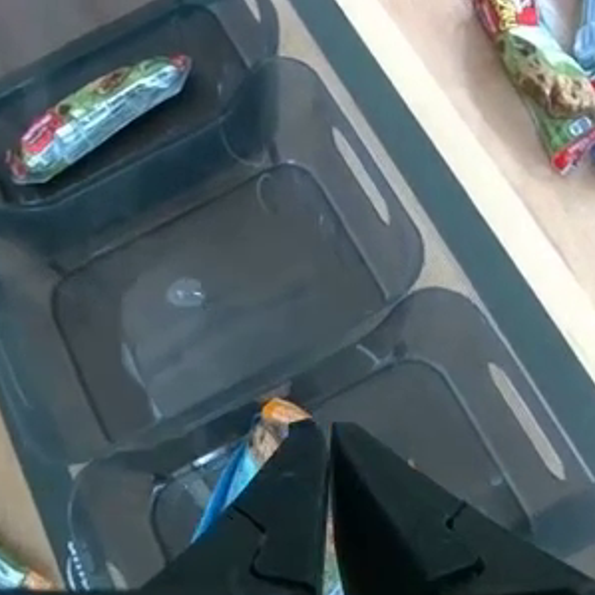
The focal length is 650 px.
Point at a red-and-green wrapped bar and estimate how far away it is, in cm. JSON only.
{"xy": [92, 108], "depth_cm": 38.2}
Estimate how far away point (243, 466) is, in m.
0.318
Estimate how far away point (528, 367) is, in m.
0.343
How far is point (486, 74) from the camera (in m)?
0.391
